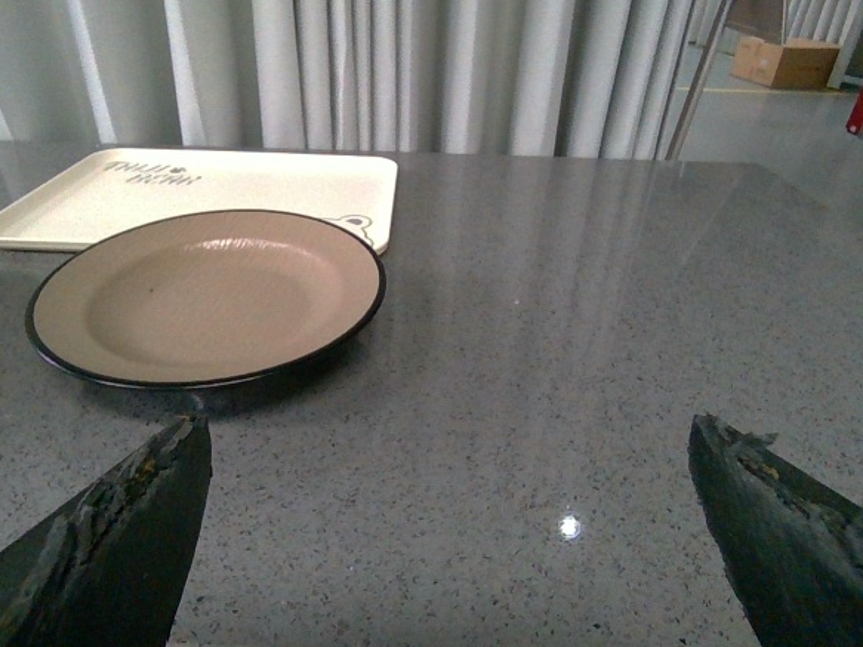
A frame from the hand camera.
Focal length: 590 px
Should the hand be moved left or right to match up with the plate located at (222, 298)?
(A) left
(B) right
A
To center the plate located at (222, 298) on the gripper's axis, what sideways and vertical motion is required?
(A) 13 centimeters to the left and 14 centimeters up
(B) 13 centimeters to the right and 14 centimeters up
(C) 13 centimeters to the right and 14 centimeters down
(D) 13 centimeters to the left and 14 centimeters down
D
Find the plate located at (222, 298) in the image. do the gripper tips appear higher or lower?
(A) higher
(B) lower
B
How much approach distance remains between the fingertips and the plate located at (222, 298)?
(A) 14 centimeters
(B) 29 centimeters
B
